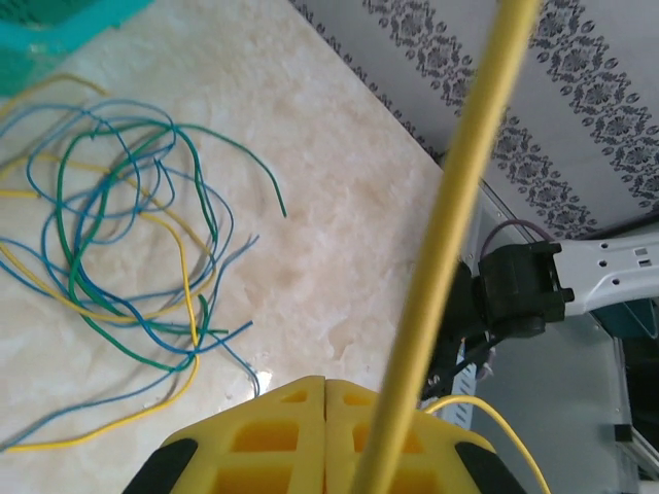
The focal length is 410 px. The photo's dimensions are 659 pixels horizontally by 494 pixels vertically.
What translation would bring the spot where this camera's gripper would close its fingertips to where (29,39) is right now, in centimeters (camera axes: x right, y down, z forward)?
(-14.2, -13.6, 9.9)

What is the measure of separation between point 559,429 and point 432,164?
42.8 centimetres

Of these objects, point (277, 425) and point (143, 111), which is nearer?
point (277, 425)

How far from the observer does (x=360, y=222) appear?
46.3 centimetres

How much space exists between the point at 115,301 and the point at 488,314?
33.5 centimetres

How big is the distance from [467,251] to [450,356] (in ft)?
0.617

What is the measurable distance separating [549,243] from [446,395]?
0.194 meters

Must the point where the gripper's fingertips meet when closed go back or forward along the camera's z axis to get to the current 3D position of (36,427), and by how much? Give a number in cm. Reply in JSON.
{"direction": "forward", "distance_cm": 13.4}

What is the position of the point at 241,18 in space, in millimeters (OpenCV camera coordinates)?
(-92, -264, 455)

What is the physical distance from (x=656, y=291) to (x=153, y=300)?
1.344 feet

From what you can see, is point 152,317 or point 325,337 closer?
point 152,317

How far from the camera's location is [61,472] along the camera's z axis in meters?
0.228

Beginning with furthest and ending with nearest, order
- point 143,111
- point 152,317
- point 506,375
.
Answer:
point 506,375
point 143,111
point 152,317

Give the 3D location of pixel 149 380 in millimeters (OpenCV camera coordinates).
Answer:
(-117, 88, 273)

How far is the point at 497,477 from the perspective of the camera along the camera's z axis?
56 mm

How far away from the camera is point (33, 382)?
0.767 ft

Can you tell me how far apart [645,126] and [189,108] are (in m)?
0.595

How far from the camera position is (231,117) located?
396mm

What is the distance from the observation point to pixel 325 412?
74 millimetres

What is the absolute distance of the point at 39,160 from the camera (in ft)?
0.906

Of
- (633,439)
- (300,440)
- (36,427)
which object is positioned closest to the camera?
(300,440)

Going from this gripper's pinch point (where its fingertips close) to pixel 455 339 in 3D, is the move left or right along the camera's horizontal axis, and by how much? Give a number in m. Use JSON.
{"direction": "right", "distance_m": 0.149}

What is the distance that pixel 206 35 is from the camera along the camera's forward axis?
0.412 meters

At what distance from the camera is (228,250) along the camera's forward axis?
1.130 ft

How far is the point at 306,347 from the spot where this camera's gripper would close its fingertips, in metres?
0.272

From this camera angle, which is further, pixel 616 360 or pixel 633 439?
pixel 616 360

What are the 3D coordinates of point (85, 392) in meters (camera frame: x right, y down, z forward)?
(-0.146, 0.088, 0.248)
